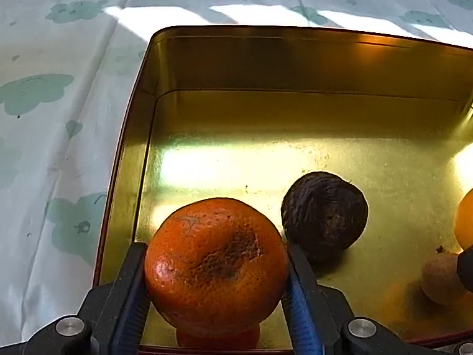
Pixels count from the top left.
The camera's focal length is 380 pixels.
Please work out how wide the blemished orange at x=217, y=257 is. Use a full sentence. A gripper closing on the blemished orange at x=217, y=257 needs an opening of about 39 mm.
Depth check: which is nearer the camera, the blemished orange at x=217, y=257 or the gold tray at x=235, y=111? Use a full sentence. Depth-wise, of the blemished orange at x=217, y=257 and the gold tray at x=235, y=111, the nearer is the blemished orange.
